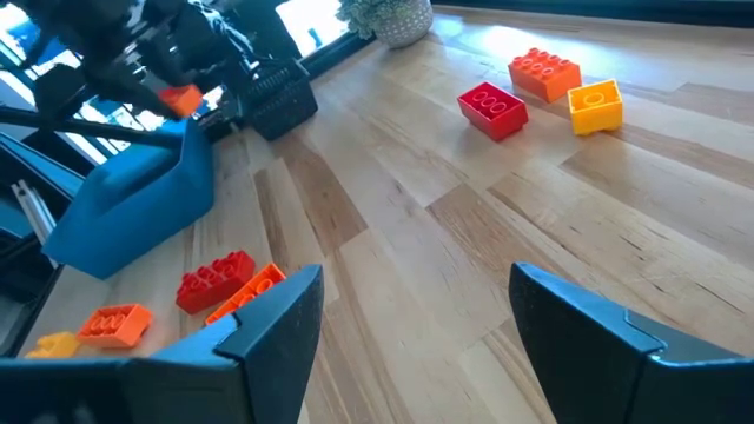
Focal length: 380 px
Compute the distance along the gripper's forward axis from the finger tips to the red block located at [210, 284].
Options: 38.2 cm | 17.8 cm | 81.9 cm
17.8 cm
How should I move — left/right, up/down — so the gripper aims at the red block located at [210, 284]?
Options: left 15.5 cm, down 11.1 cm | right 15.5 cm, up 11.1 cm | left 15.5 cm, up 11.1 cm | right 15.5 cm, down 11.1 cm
left 15.5 cm, down 11.1 cm
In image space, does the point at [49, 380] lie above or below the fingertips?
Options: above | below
below
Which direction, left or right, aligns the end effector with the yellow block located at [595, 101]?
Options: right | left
right
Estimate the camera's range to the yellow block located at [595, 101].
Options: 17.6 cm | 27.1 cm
27.1 cm
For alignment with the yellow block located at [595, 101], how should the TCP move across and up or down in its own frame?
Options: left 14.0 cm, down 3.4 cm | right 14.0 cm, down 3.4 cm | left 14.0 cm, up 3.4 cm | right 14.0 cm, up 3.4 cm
right 14.0 cm, up 3.4 cm
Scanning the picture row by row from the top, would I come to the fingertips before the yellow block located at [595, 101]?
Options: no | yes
no
